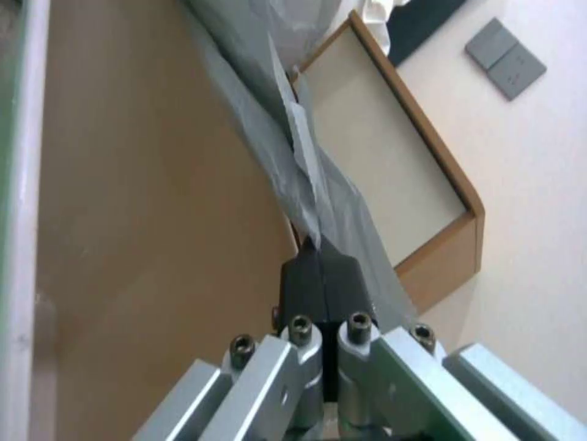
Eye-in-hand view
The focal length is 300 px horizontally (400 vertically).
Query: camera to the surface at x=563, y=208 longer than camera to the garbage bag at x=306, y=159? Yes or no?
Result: yes
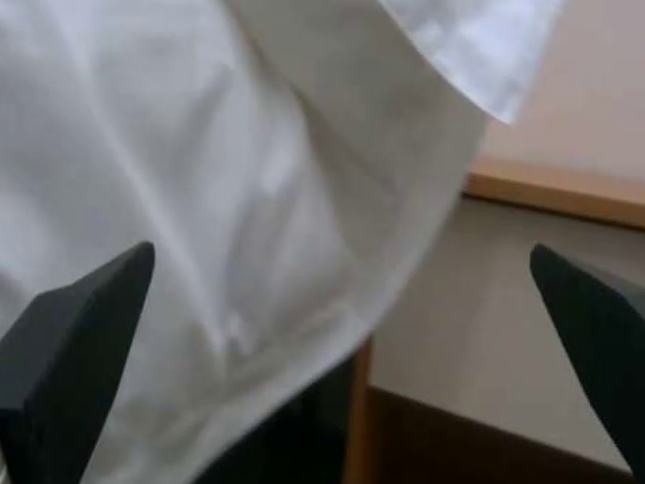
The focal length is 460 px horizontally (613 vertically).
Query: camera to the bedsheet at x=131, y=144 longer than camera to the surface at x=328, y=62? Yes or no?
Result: no
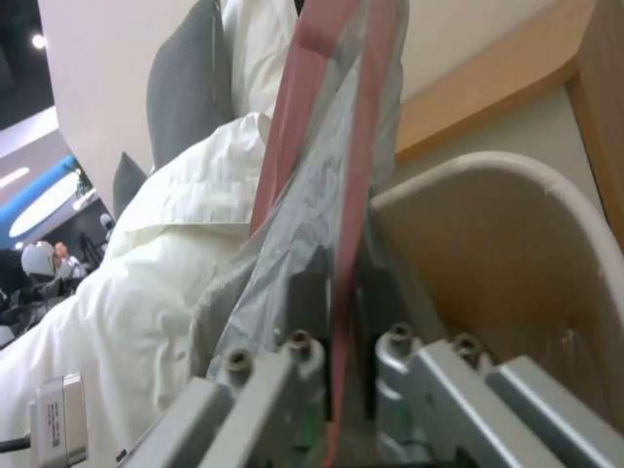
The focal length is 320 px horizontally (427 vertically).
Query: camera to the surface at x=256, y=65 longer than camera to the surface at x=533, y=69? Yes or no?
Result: yes
